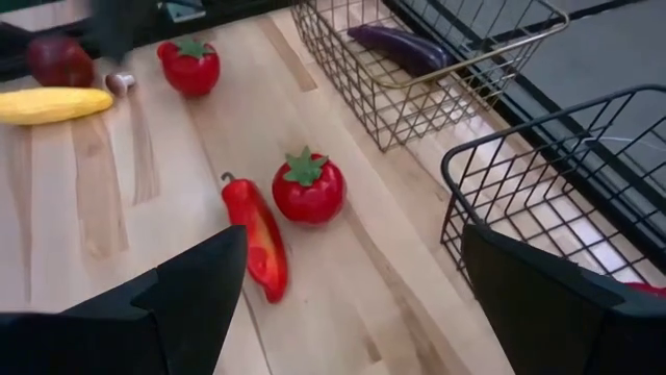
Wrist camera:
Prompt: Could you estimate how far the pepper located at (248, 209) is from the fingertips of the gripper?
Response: approx. 22.5 centimetres

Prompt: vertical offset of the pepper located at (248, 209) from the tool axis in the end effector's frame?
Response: down: 7.7 centimetres

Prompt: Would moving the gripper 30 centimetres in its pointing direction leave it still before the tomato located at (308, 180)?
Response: no

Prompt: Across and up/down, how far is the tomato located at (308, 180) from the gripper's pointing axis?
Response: left: 3.0 centimetres; down: 4.6 centimetres

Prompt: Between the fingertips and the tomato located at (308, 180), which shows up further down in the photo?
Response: the fingertips

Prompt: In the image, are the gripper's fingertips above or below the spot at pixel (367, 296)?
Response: above

